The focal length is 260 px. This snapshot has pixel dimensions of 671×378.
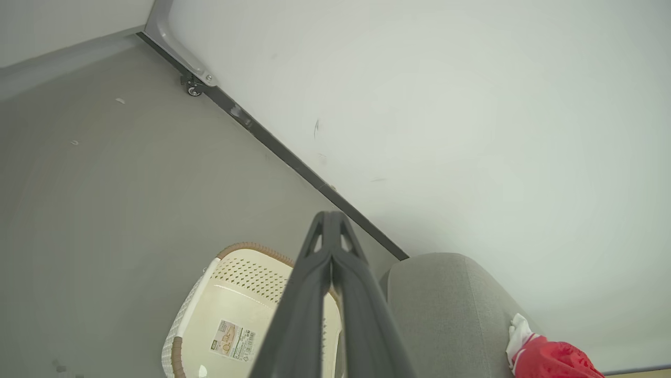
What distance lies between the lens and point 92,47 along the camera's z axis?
1.800 ft

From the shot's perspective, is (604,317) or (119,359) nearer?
(119,359)

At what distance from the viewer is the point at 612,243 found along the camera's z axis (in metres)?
0.848

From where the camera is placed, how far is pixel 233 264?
0.497 meters

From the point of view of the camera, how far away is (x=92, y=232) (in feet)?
1.415

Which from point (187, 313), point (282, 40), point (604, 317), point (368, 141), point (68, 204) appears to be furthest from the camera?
point (604, 317)

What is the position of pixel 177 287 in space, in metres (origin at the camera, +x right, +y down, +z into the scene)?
(-0.303, 0.198, 0.481)

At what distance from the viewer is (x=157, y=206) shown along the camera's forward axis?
1.730 ft

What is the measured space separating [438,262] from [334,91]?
0.553 m

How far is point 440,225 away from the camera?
3.116 feet

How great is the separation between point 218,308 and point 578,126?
37.93 inches

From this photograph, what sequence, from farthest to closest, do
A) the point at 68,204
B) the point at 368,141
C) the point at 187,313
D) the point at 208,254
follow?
the point at 368,141
the point at 208,254
the point at 68,204
the point at 187,313

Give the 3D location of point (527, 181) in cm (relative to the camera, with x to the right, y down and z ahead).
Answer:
(58.4, -0.9, 77.0)

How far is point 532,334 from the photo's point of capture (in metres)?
0.556

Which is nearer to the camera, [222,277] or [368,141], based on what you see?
[222,277]

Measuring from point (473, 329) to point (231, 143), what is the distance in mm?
767

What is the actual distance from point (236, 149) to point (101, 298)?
1.532ft

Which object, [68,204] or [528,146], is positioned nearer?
[68,204]

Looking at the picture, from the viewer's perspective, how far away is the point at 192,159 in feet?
2.083

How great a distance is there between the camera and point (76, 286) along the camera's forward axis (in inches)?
14.95

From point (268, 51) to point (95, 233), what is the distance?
1.837 ft

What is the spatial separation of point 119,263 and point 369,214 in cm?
75.0

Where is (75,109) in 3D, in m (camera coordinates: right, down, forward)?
(-0.540, -0.156, 0.500)
